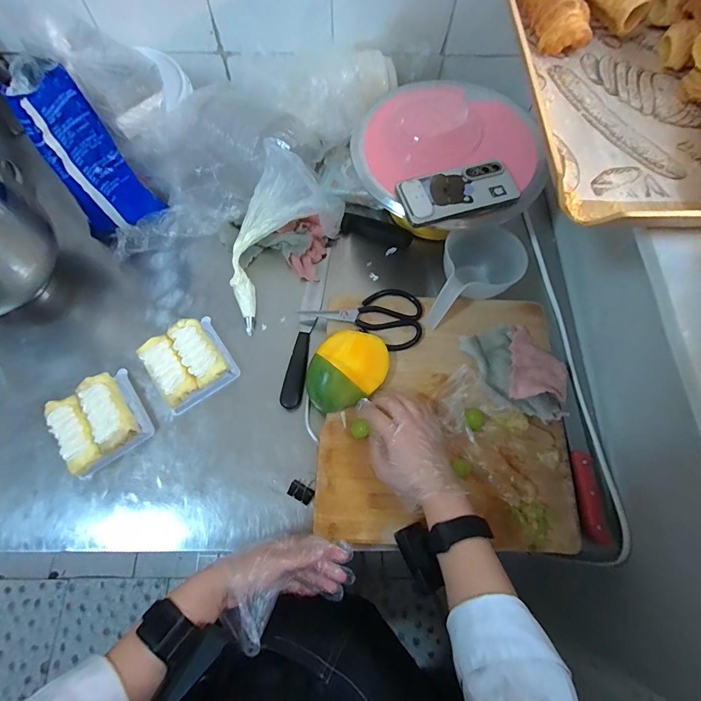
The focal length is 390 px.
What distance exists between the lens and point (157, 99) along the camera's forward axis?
57.3 centimetres

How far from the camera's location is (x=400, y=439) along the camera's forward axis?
0.464 meters

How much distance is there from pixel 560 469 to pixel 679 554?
140mm

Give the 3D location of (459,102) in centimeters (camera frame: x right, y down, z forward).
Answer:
(16.9, -38.3, 59.8)

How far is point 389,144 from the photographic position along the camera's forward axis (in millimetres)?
600

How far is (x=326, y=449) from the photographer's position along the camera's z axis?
1.741 ft

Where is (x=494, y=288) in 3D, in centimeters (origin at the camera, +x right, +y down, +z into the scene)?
(21.6, -9.3, 58.1)

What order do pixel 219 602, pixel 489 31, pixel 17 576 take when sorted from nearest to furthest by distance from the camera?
pixel 219 602, pixel 489 31, pixel 17 576

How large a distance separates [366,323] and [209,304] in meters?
0.260

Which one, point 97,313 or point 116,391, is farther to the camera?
point 97,313

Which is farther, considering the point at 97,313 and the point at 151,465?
the point at 97,313

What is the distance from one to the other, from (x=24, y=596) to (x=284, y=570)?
1.222m

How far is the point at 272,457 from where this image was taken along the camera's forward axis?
1.807 feet

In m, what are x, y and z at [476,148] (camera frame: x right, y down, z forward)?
(0.190, -0.303, 0.582)

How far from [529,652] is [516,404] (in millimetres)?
301

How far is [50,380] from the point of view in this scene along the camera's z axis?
0.574 metres

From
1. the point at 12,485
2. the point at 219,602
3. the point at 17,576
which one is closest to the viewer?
the point at 219,602

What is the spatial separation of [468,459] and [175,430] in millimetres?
410

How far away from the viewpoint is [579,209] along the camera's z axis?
331 mm

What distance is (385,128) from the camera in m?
0.593

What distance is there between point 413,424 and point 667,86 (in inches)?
17.43

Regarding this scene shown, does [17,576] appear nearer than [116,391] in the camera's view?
No

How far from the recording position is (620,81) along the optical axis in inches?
15.58
